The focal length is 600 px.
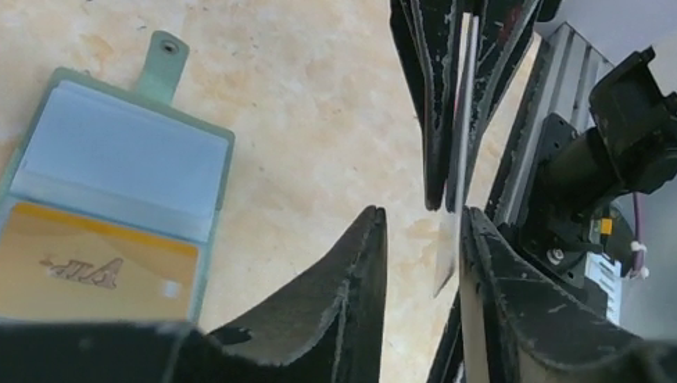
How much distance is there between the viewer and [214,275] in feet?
1.108

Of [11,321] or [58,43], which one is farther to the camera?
[58,43]

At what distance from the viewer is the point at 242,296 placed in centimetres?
33.9

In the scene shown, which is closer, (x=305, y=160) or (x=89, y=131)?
(x=89, y=131)

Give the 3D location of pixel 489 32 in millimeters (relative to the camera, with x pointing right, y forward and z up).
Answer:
(41, 159, 44)

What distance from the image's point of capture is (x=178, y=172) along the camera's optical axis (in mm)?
344

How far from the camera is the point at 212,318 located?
1.065 feet

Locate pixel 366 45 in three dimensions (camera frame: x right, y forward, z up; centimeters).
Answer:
(2.5, 50.8, 12.6)

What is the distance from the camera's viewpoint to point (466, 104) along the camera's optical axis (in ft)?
0.544

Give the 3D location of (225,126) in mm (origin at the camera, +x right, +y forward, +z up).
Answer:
(-70, 391, 42)

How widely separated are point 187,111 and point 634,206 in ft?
1.434

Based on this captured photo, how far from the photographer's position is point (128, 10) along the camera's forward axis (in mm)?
399

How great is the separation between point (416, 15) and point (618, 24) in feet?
2.182

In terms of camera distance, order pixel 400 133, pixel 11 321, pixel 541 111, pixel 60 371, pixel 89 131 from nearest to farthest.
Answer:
pixel 60 371, pixel 11 321, pixel 89 131, pixel 400 133, pixel 541 111

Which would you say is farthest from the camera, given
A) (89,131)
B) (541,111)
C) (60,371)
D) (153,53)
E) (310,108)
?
(541,111)

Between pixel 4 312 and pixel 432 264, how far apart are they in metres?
0.250

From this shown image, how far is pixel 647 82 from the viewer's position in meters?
0.421

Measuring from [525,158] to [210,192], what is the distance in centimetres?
30.7

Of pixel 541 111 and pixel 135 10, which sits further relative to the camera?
pixel 541 111

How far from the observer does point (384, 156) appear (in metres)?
0.449

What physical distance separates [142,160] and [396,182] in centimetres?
18.1

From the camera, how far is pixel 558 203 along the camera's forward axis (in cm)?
50.4

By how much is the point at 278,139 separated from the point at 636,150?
0.265 metres
